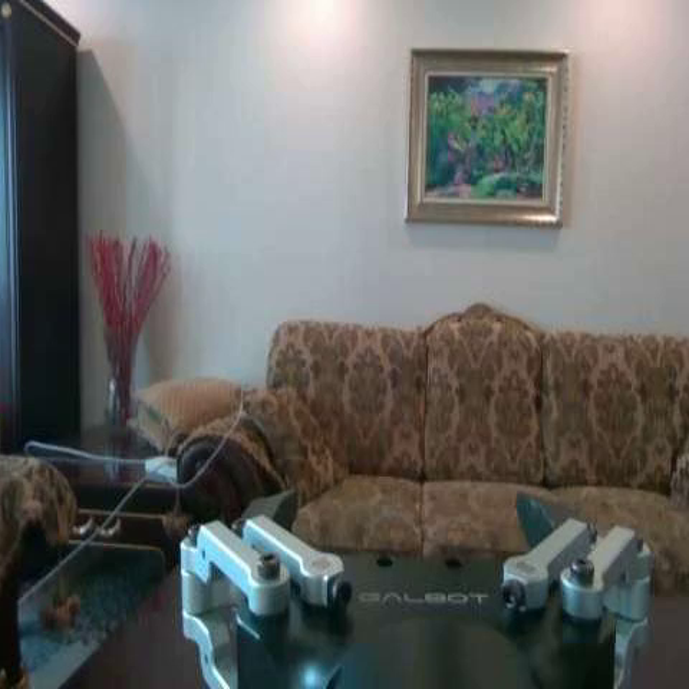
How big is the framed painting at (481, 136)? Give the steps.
Physical size ≈ 77.1 cm
Edge pixels: (409, 135), (564, 139)
Apparent size = √((564 - 409)² + (139 - 135)²) = 155 px
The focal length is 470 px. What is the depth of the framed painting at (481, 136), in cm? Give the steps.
Distance = focal length × physical size / apparent size = 470 × 77.1 / 155 = 233.8 cm
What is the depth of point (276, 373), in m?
2.130
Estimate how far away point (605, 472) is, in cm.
196.4
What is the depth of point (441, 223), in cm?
238.5
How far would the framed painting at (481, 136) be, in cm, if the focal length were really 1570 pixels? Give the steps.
Distance = focal length × physical size / apparent size = 1570 × 77.1 / 155 = 780.9 cm
